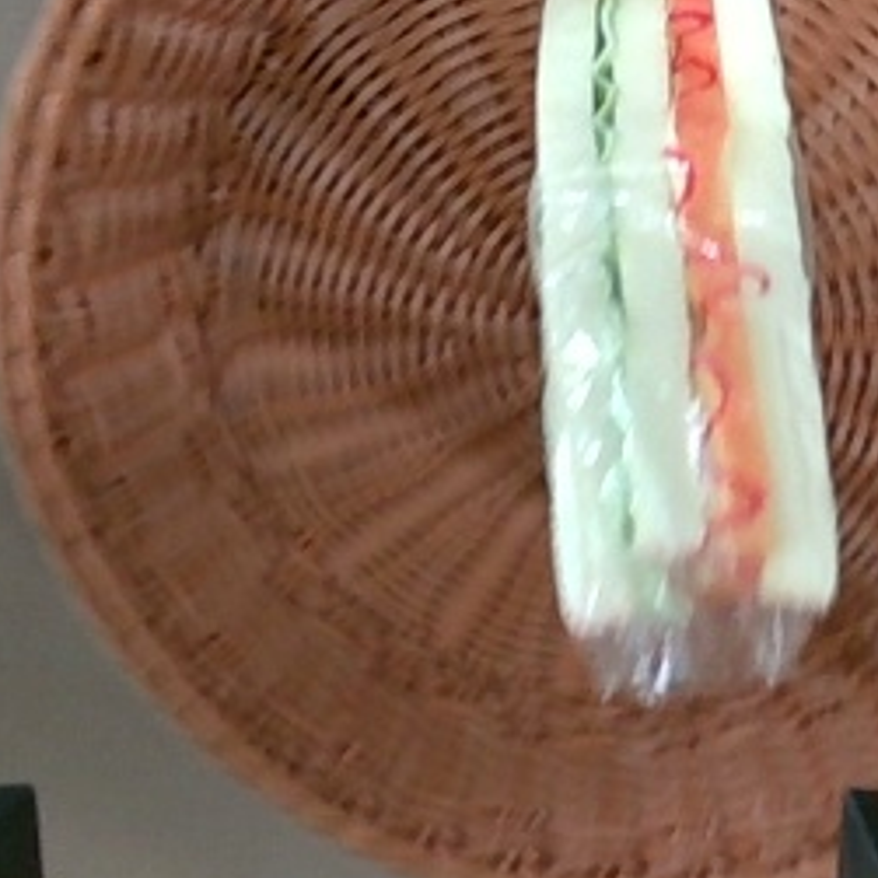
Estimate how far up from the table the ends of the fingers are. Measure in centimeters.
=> roughly 20.4 cm
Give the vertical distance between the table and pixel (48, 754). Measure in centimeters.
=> roughly 0.0 cm
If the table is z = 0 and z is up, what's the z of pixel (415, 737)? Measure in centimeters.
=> roughly 3.1 cm
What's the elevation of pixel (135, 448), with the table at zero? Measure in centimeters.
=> roughly 3.2 cm
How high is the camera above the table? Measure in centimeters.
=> roughly 34.2 cm
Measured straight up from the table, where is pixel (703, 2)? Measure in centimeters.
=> roughly 6.2 cm
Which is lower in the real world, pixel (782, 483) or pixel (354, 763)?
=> pixel (354, 763)
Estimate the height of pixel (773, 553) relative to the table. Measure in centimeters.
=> roughly 12.6 cm
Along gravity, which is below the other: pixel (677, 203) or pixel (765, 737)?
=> pixel (765, 737)
